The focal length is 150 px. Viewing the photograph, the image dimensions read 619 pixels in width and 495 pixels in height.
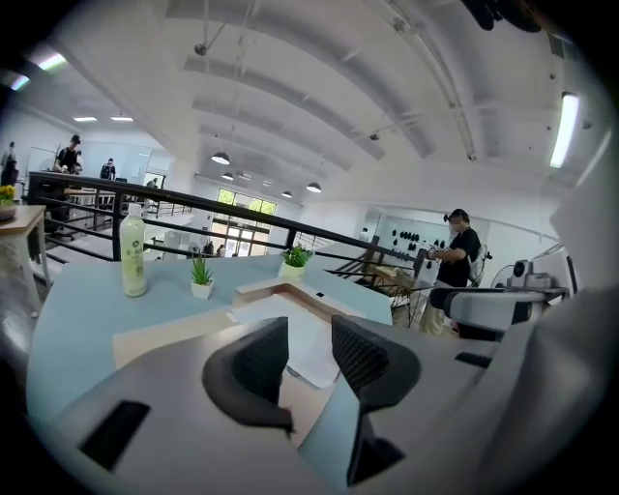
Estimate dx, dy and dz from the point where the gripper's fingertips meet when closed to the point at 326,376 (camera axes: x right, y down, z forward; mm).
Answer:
(24, 183, 105)

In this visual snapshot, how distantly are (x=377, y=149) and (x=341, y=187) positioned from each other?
186.3 centimetres

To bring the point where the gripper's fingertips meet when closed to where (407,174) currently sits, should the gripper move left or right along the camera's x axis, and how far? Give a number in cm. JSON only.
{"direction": "right", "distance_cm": 252.3}

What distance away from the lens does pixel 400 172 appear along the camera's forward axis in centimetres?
329.0

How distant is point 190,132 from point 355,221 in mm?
6131

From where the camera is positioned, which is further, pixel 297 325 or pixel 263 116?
pixel 263 116

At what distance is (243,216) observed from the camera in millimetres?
1040

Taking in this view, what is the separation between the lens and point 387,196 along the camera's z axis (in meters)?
3.609

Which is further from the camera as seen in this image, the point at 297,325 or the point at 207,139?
the point at 207,139

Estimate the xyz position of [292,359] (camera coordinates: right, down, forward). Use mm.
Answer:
(-32, 215, 240)

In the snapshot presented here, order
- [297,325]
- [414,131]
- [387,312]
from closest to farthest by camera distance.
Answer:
[297,325], [387,312], [414,131]

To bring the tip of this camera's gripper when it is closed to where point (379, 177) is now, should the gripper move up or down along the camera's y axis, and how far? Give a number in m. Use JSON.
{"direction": "up", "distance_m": 2.099}

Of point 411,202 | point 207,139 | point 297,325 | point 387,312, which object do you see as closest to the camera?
point 297,325

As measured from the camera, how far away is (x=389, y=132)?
260.3 cm

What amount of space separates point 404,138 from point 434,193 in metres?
1.393

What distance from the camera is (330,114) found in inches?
107.34

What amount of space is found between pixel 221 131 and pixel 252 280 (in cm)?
554.5

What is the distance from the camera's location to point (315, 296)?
470mm

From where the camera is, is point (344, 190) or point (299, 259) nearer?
point (299, 259)

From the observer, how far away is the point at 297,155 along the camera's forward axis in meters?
4.719

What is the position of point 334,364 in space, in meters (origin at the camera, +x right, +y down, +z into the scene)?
(0.049, 0.232, 0.240)

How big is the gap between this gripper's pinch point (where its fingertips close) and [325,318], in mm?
348

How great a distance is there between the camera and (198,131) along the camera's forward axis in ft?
10.940

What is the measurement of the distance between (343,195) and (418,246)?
3095 millimetres

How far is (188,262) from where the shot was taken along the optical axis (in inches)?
19.26

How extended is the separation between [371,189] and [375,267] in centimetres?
307.7

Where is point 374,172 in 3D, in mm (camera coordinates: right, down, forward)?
(2003, -2274, 3990)
